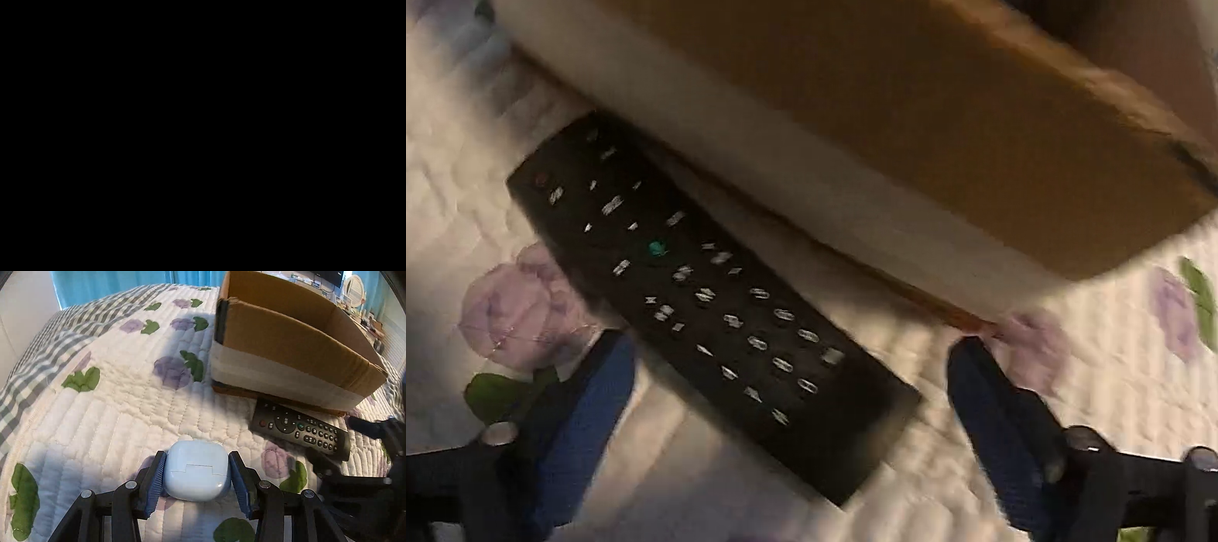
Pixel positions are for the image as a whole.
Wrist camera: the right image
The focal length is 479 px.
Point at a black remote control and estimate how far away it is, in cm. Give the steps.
Pixel: (709, 293)
Opposite edges: (661, 359), (755, 255)
Size in pixels = sqrt((755 - 661)**2 + (359 - 255)**2) = 140 px
Actual size ~ 4.1 cm
Distance from the camera = focal length * actual size / size in pixels = 479 * 4.1 / 140 = 14.0 cm
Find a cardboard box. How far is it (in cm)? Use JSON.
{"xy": [833, 51], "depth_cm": 8.2}
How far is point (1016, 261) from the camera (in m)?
0.11
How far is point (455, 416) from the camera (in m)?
0.11
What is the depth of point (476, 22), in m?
0.15
